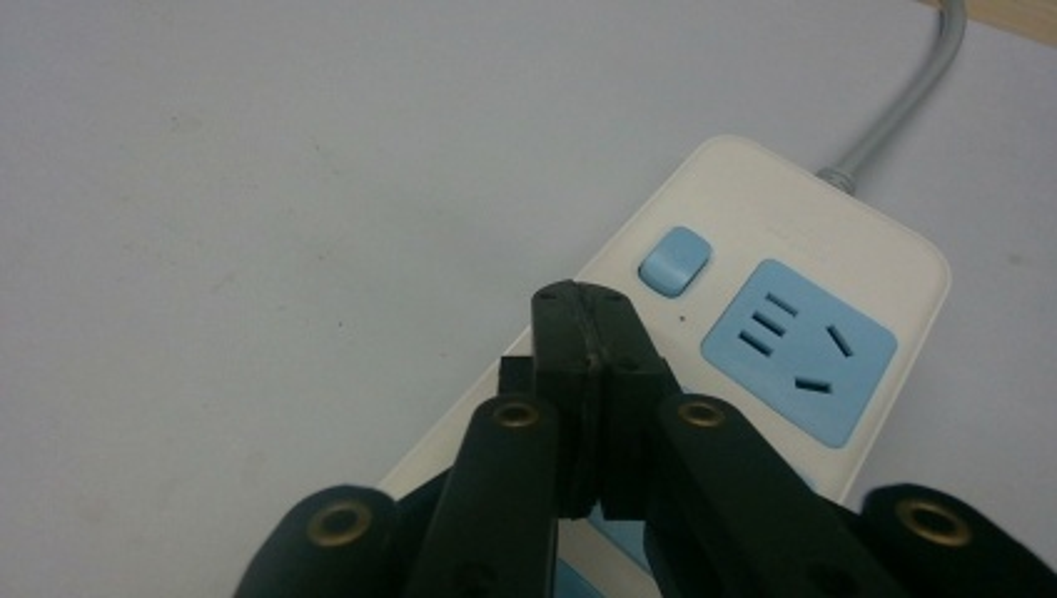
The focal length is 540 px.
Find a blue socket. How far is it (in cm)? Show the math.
Location: (798, 350)
Edges: (731, 304), (867, 395)
Size in pixels = sqrt((867 - 731)**2 + (395 - 304)**2) = 164 px
Physical size ~ 3.3 cm
Distance = focal length * physical size / size in pixels = 540 * 3.3 / 164 = 10.9 cm
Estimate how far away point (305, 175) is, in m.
0.174
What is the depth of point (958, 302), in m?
0.161
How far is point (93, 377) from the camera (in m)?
0.138
